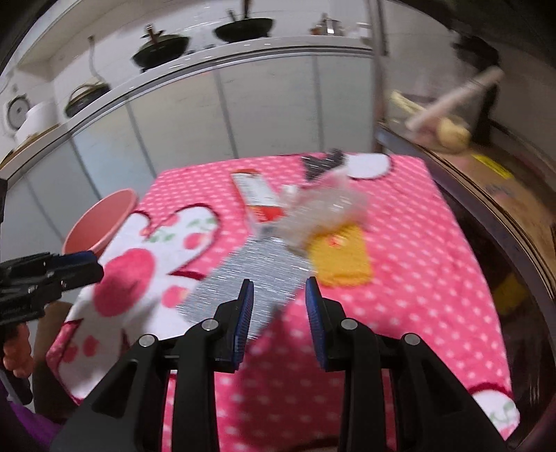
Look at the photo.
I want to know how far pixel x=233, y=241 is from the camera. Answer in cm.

24.5 cm or so.

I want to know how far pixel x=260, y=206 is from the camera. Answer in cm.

23.7 cm or so.

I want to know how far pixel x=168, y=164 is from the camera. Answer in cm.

83.9 cm or so.

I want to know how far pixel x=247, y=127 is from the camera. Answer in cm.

81.7 cm or so.

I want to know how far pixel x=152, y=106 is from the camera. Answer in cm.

65.1 cm or so.

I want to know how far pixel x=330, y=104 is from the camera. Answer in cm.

80.3 cm or so.

